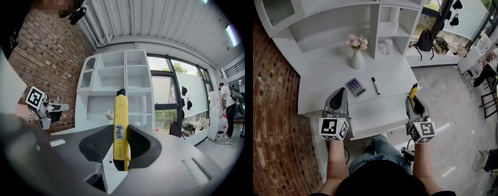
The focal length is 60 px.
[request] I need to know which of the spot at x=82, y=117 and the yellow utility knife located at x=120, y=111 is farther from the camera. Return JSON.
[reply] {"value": "spot at x=82, y=117"}
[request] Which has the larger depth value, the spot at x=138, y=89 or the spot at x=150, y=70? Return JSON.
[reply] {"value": "spot at x=150, y=70"}
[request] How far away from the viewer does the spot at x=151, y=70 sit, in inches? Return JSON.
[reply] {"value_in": 50}
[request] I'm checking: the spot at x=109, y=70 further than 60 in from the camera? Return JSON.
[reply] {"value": false}
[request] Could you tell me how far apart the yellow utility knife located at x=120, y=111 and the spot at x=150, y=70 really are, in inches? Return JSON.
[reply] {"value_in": 59}
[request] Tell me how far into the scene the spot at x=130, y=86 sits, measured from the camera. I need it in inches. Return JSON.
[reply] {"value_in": 35}
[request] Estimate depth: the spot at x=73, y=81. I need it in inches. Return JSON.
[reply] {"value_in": 29}
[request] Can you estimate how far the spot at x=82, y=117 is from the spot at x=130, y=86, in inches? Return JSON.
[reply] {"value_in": 36}
